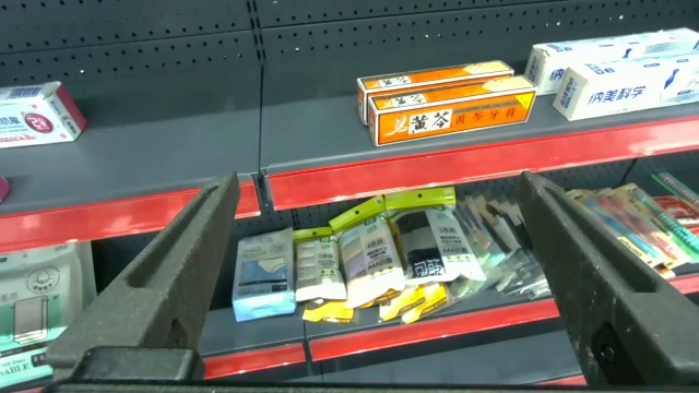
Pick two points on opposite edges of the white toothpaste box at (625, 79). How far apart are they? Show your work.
Physical size ≈ 5.8 cm
Endpoints: (624, 62), (629, 110)
Size in the image = sqrt((629 - 624)^2 + (110 - 62)^2) = 48 px
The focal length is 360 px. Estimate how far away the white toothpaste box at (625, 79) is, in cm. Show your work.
Depth = focal length * physical size / size in the image = 360 * 5.8 / 48 = 43.5 cm
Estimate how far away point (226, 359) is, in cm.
70.2
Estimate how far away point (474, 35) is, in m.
0.642
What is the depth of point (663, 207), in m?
0.812
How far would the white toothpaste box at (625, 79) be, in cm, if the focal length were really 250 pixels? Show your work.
Depth = focal length * physical size / size in the image = 250 * 5.8 / 48 = 30.2 cm
